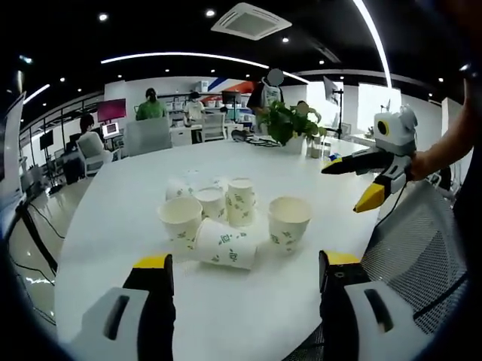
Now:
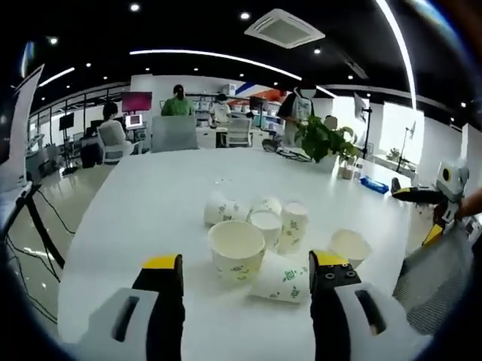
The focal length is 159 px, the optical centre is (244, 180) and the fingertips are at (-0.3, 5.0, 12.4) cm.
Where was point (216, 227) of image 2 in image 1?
[165, 203]
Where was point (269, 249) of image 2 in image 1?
[211, 218]
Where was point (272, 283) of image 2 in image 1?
[210, 247]
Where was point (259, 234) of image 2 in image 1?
[197, 204]
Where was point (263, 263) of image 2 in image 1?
[200, 229]
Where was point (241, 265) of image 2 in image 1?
[183, 231]
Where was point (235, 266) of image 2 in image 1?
[179, 232]
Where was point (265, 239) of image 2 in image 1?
[204, 208]
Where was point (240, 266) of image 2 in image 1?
[183, 232]
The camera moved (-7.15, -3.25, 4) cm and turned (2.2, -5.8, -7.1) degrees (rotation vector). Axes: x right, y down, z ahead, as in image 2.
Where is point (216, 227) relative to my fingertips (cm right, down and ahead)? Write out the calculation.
In image 1: (165, 203)
Lens distortion: too large to triangulate
Depth by eye ≈ 21.4 cm
Right of the camera ≈ -3.9 cm
Down from the camera ≈ 6.7 cm
Offset = (right, down, depth) − fingertips = (-3.9, 6.7, 21.4) − (-0.3, 5.0, 12.4) = (-3.6, 1.7, 9.0) cm
Between the fingers? no
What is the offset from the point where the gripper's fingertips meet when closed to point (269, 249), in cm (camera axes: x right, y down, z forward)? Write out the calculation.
In image 1: (211, 218)
Lens distortion: small
Without the rotation = (211, 218) rotated by (-2.2, 5.8, 7.1) degrees = (222, 220)
Disparity in x = 222 − 269 = -47 px
Pixels from centre = 222 − 244 = -22 px
Depth = (focal length × move right − pixels from centre × move ahead) ÷ disparity = (159 × (-7.15) − (-22) × 4) ÷ (-47) = (-1136.85 − (-88)) ÷ (-47) = -1048.85 ÷ (-47) = 22.3 cm
Right of the camera ≈ 3.7 cm
Down from the camera ≈ 10.5 cm
Offset = (right, down, depth) − fingertips = (3.7, 10.5, 22.3) − (-0.3, 5.0, 12.4) = (4.0, 5.5, 9.9) cm
Between the fingers? no
